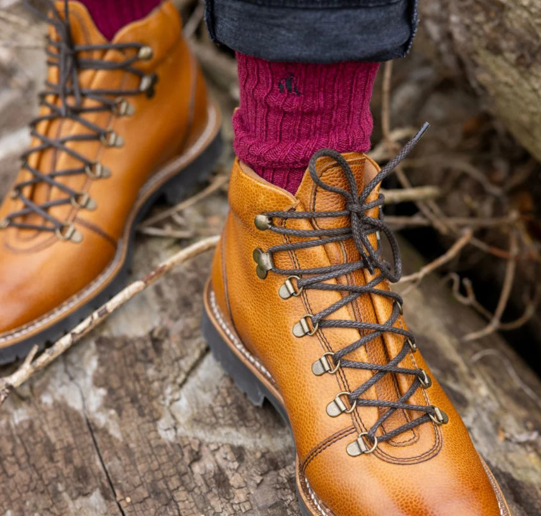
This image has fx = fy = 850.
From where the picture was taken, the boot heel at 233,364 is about 618 mm away.
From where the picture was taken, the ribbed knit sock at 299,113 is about 524 mm away.
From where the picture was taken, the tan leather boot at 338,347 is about 531 mm away.
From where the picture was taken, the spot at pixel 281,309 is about 549 mm away.
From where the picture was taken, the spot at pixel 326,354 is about 531 mm away.
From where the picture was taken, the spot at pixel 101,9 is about 676 mm away.
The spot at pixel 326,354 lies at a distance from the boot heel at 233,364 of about 108 mm.
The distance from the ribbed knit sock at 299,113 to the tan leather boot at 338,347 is 146 mm.
